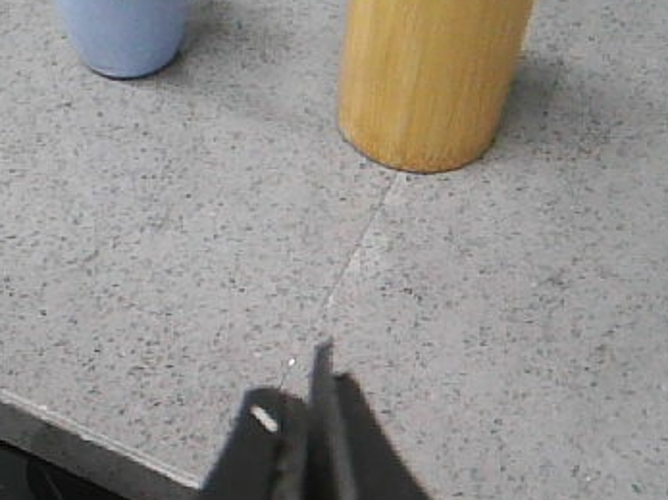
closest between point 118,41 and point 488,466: Point 488,466
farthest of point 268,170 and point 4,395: Point 268,170
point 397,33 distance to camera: 39.3cm
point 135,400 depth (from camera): 36.2cm
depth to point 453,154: 44.3cm
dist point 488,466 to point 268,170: 17.1cm
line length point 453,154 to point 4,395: 22.2cm
